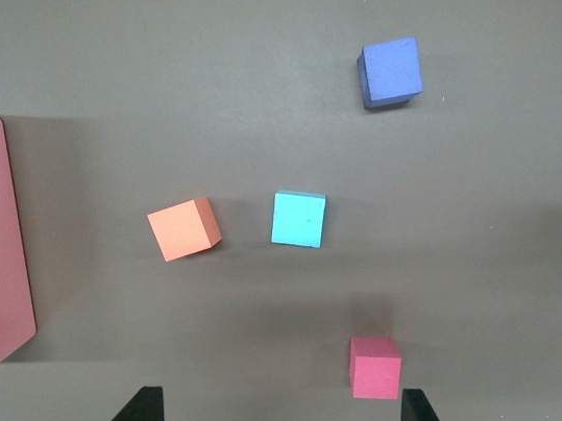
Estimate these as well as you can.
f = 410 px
**Question:** To pick up the blue block at (298, 209), how wide is it across?
1. 3.5 centimeters 2. 5.8 centimeters
**Answer:** 2

**Question:** i need the depth for the resting block at (185, 227)
1. 33.2 centimeters 2. 47.6 centimeters
**Answer:** 2

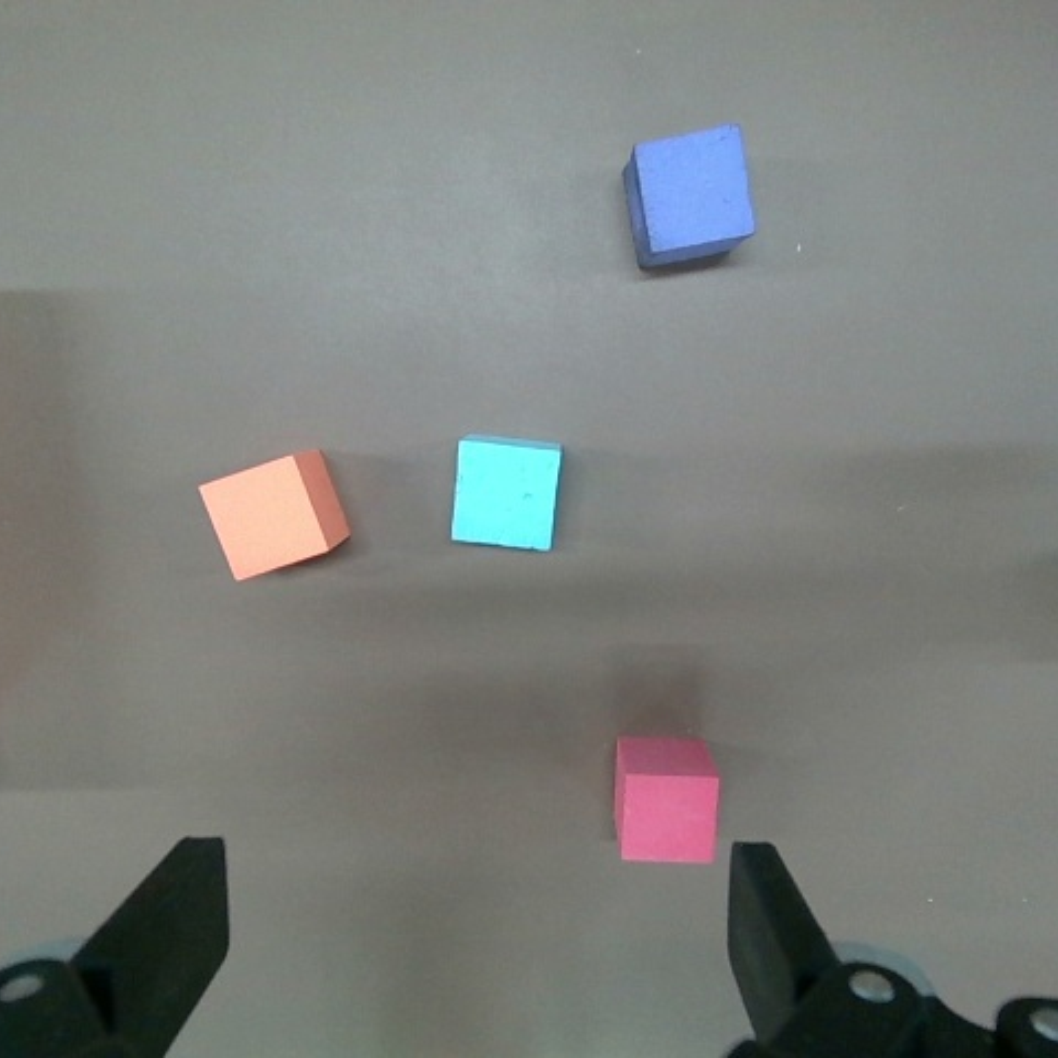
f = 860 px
**Question:** To pick up the resting block at (276, 512), how wide is it across?
1. 7.5 centimeters 2. 4.8 centimeters
**Answer:** 1

**Question:** i need the depth for the blue block at (508, 479)
1. 208.7 centimeters 2. 428.4 centimeters 3. 49.5 centimeters 4. 101.6 centimeters
**Answer:** 3

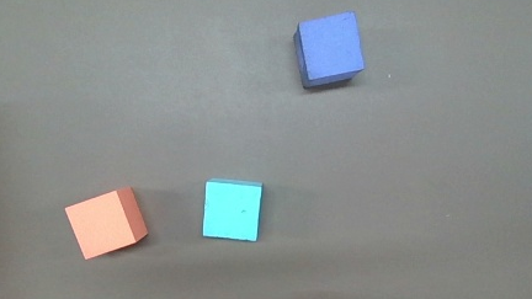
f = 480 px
**Question:** i need the depth for the blue block at (232, 212)
1. 51.1 centimeters 2. 127.6 centimeters 3. 80.7 centimeters
**Answer:** 1

